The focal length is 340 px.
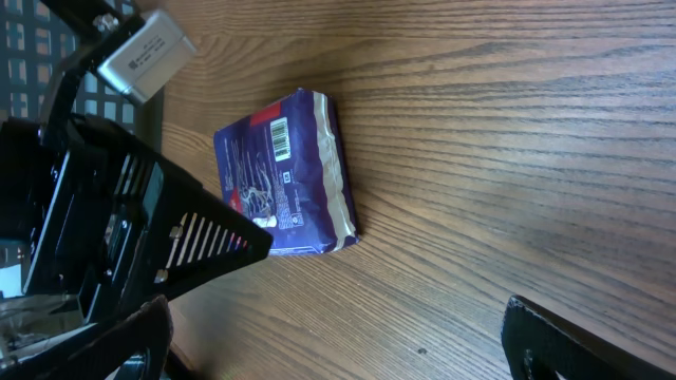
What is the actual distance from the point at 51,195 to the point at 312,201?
15.5 centimetres

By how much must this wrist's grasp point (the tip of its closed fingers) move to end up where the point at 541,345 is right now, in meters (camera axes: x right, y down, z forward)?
(0.047, 0.001, -0.017)

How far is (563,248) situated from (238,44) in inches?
14.48

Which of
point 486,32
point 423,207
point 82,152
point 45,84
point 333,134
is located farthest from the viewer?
point 45,84

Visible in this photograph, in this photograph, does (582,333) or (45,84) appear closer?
(582,333)

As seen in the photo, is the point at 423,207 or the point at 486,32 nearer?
the point at 486,32

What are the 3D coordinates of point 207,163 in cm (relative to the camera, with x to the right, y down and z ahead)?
(-16.7, -3.3, 44.7)

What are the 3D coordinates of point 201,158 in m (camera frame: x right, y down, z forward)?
(-0.178, -0.039, 0.456)

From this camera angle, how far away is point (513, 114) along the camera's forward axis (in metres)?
0.215

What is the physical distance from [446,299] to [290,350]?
0.198 meters

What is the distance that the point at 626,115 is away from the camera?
18.0 cm

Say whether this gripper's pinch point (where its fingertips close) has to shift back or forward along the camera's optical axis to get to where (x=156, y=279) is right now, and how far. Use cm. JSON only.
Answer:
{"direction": "forward", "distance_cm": 5.0}

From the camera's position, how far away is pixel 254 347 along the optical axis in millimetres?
412

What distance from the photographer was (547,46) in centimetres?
20.1

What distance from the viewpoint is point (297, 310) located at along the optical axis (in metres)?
0.357

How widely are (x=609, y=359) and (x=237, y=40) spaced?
41.7cm

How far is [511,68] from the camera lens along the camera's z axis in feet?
0.701

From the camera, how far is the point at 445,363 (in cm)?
25.7

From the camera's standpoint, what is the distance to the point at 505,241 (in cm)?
22.4

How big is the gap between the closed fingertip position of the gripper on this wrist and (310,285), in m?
0.257

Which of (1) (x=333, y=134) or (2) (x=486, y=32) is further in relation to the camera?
(1) (x=333, y=134)

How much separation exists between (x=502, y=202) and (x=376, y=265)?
115 mm

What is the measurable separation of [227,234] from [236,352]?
0.336 m

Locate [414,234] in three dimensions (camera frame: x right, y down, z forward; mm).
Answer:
(62, 36, 265)

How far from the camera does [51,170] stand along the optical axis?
0.474 ft

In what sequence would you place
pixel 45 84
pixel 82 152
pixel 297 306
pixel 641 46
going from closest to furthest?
pixel 82 152 → pixel 641 46 → pixel 297 306 → pixel 45 84

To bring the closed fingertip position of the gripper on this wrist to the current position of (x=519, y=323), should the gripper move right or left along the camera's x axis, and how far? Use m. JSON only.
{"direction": "right", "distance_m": 0.047}
